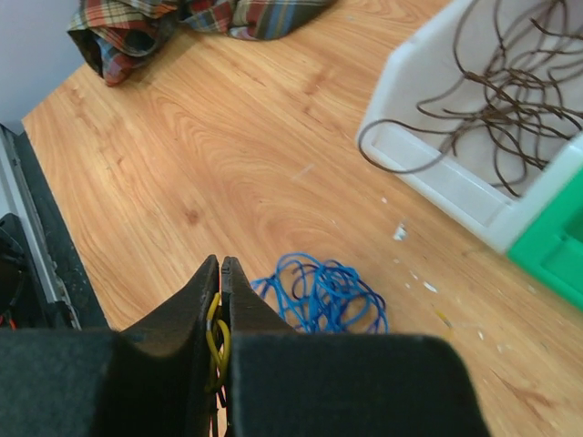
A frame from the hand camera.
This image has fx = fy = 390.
Question: If the goal is to get the white plastic bin located at column 420, row 73 nearer the photo's vertical midline, should I tap its right or left side?
Answer: right

Question: Would the white plastic bin located at column 420, row 73 be right of centre in a horizontally flipped copy of this image?
Answer: no

